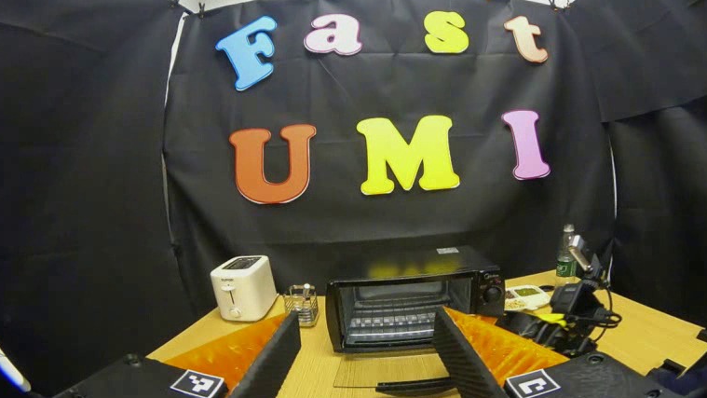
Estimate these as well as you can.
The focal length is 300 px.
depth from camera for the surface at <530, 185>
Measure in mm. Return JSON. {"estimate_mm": 936}
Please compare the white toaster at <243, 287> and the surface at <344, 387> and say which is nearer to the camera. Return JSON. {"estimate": "surface at <344, 387>"}
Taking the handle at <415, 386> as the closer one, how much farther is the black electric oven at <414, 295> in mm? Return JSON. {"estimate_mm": 340}
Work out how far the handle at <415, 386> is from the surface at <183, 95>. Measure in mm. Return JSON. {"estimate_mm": 1237}
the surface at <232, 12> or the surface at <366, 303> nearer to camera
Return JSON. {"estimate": "surface at <366, 303>"}
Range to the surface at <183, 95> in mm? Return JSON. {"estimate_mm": 962}
